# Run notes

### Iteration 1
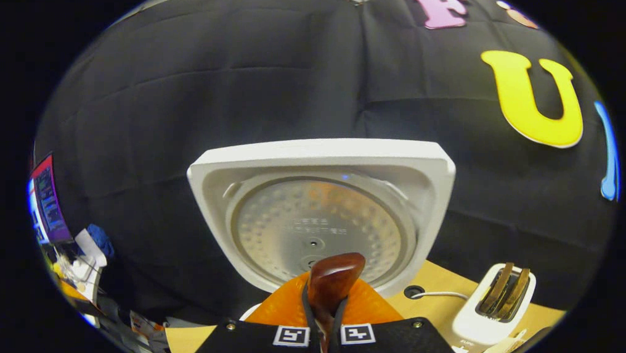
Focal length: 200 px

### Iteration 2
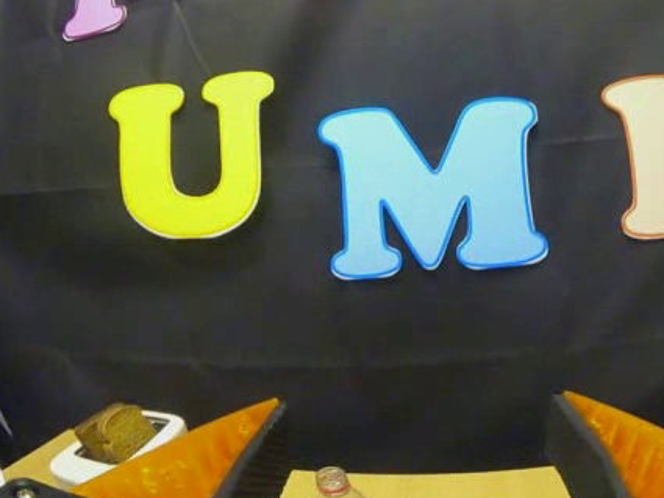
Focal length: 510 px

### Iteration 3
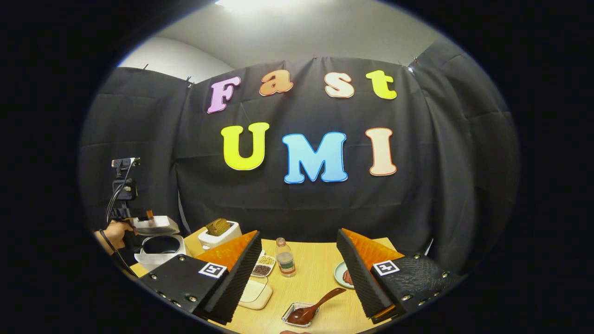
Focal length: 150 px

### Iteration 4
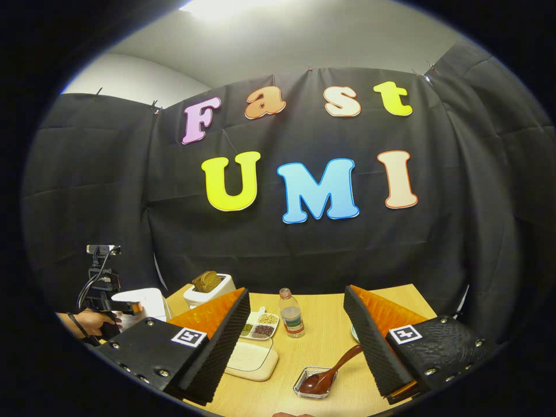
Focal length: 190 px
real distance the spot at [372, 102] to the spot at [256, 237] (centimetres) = 101
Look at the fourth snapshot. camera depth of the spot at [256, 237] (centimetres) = 87
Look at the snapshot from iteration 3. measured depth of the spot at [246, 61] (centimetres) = 160
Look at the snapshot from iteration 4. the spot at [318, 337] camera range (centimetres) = 44
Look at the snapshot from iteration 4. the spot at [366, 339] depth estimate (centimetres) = 7
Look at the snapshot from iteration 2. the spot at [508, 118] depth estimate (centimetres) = 73
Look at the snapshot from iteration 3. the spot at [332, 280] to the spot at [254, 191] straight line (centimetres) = 67
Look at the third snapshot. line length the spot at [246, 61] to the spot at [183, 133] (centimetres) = 177
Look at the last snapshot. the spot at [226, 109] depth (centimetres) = 92
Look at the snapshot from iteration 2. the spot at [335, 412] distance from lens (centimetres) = 83
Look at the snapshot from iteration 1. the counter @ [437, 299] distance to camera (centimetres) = 31
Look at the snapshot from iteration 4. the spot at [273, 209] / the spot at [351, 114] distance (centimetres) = 67
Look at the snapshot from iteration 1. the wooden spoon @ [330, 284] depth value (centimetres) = 9
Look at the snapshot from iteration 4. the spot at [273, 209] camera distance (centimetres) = 85
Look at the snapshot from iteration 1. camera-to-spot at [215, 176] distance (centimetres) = 14
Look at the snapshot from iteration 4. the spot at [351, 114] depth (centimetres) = 77
